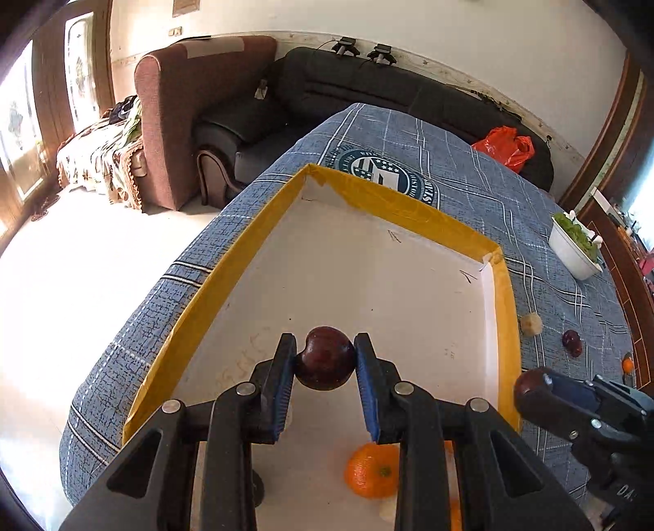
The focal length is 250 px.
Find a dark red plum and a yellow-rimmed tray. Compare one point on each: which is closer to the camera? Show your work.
Dark red plum: pixel (324, 362), depth ~ 10.4 cm
Yellow-rimmed tray: pixel (408, 208), depth ~ 24.3 cm
Depths: 10.4 < 24.3
Closer to the camera: dark red plum
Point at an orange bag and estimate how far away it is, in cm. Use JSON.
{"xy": [506, 146], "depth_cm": 79.0}
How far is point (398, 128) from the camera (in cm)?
45.7
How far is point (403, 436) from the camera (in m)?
0.062
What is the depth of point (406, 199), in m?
0.237
